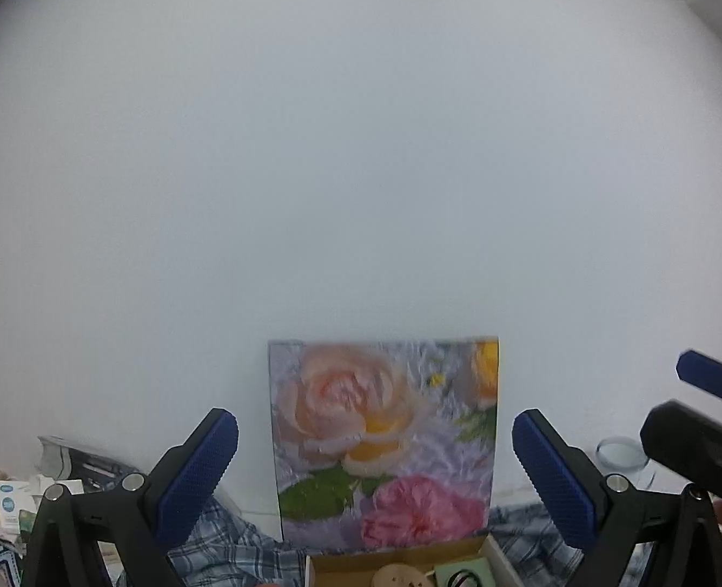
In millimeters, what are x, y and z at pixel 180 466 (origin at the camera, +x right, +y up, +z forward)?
(-50, -46, 73)

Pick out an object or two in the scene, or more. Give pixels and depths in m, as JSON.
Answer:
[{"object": "open cardboard box", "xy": [344, 578], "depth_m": 0.299}, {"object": "white mug", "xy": [620, 453], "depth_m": 0.392}, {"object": "blue plaid cloth", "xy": [236, 551], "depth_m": 0.297}, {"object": "rose painting", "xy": [384, 437], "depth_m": 0.391}]

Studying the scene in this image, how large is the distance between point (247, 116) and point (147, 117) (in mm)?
177

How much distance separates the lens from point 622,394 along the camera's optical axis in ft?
1.529

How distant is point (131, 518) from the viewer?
0.047 meters

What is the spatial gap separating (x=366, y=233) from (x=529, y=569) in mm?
504

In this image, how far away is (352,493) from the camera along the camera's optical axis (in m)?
0.377

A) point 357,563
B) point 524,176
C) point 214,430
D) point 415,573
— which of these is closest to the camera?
point 214,430

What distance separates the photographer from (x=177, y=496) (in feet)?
0.207

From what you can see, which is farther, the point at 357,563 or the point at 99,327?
the point at 99,327

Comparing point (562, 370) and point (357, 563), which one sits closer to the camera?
point (357, 563)

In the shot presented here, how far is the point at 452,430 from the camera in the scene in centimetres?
39.3

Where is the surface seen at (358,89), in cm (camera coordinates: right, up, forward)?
(-0.6, 29.0, 40.8)

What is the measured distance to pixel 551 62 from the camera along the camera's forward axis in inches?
16.67

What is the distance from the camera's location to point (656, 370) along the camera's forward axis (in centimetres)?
47.0

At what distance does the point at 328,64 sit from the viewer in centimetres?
40.3

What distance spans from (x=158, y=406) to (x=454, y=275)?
469mm

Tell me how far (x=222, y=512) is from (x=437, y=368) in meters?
0.362
